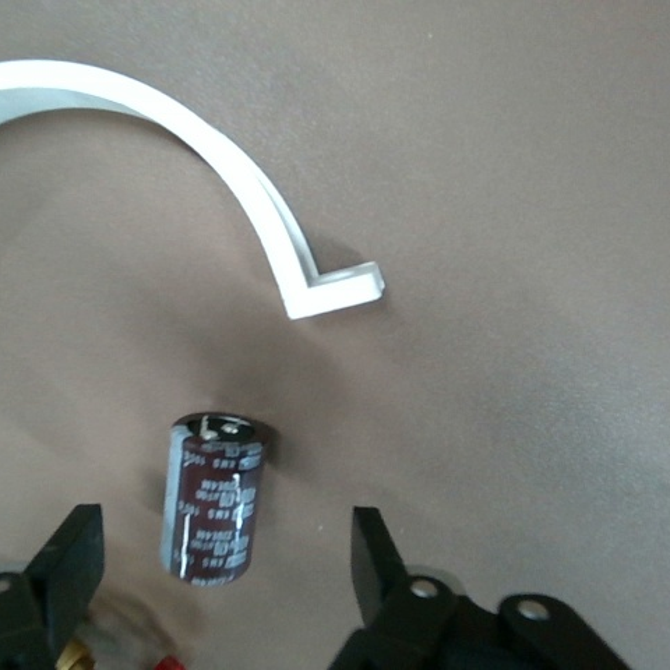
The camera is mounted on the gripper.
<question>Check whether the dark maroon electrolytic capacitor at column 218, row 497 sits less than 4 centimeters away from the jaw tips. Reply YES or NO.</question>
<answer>YES</answer>
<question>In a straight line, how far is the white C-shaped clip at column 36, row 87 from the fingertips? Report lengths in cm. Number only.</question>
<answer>14.6</answer>
